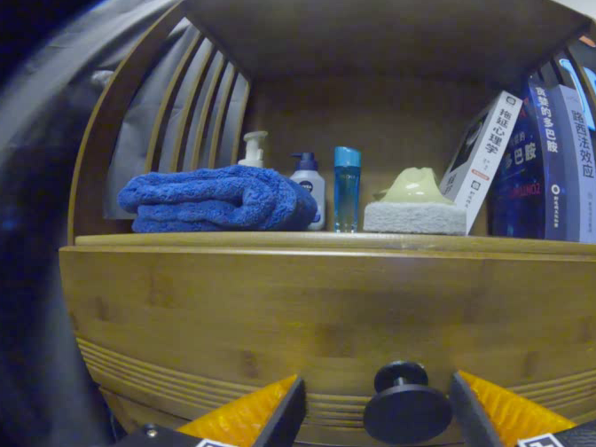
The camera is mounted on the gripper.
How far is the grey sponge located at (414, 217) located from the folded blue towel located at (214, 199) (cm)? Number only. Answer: 15.4
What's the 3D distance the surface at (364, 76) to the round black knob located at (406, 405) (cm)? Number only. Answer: 61.5
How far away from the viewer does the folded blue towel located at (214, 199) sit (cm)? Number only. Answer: 23.0
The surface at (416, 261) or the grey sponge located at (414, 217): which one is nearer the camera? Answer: surface at (416, 261)
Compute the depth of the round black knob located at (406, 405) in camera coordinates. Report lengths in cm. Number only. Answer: 9.8
